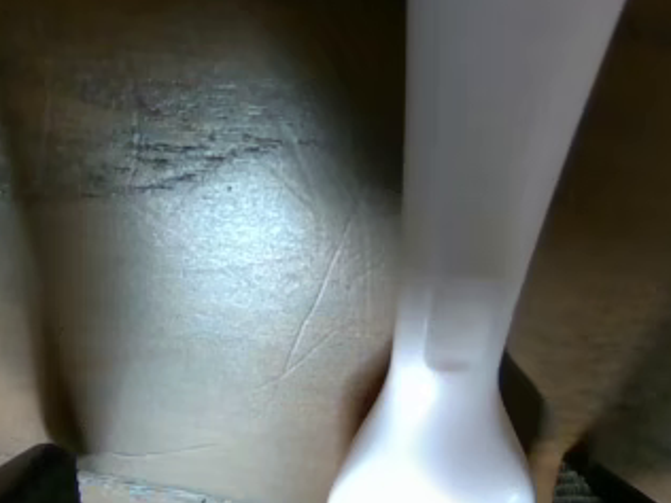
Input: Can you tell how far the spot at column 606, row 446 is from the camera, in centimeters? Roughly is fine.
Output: 9 cm
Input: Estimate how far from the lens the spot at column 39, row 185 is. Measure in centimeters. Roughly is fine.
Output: 7 cm
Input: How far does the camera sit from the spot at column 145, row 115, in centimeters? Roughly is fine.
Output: 7 cm
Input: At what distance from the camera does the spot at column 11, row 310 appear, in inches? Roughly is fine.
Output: 3 in
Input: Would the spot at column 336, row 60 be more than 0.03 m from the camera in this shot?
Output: Yes
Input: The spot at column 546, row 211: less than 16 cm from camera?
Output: Yes
